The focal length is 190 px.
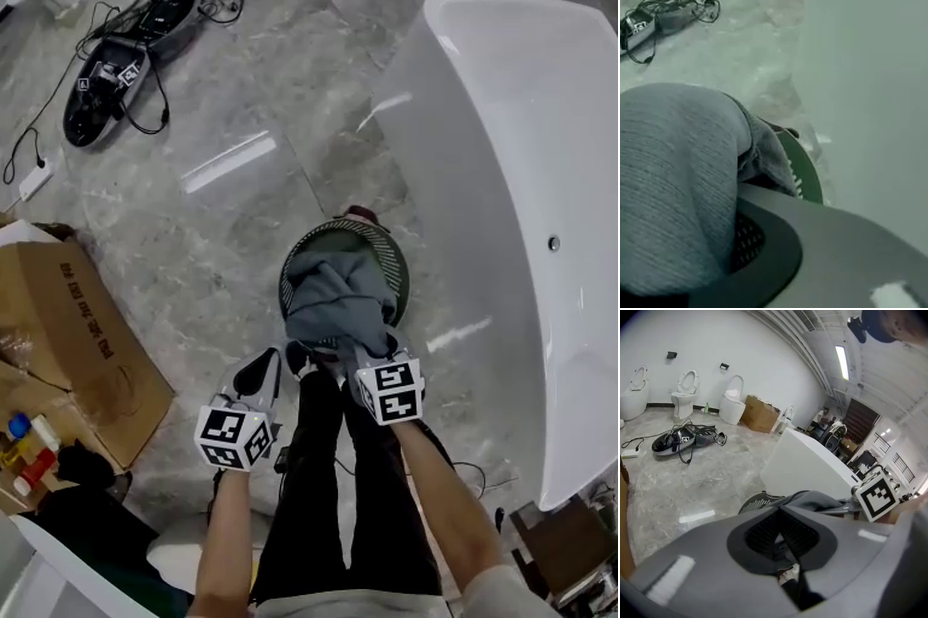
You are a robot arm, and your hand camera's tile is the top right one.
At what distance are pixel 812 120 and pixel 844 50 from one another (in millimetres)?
299

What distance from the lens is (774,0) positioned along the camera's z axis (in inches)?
41.84

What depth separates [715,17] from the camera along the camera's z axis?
3.034 feet

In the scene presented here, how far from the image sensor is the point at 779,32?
3.007ft

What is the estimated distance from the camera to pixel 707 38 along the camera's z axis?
848 mm

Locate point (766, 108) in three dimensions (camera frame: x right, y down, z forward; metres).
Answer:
(-0.022, -0.163, 0.723)

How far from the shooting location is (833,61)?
0.485m

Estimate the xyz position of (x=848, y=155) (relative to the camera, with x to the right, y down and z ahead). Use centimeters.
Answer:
(18.8, 0.9, 54.7)

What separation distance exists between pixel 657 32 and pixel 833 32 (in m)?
0.934

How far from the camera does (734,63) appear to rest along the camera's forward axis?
0.795 metres

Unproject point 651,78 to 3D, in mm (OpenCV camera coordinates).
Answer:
(-531, -319, 700)

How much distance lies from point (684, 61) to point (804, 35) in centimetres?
55.5

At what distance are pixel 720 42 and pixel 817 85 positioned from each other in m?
0.561

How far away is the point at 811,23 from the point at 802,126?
0.335 metres

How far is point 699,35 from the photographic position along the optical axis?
0.854 m

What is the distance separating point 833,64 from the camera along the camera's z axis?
488 millimetres

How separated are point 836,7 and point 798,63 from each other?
1.001 feet

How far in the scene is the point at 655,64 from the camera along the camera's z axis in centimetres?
73.8
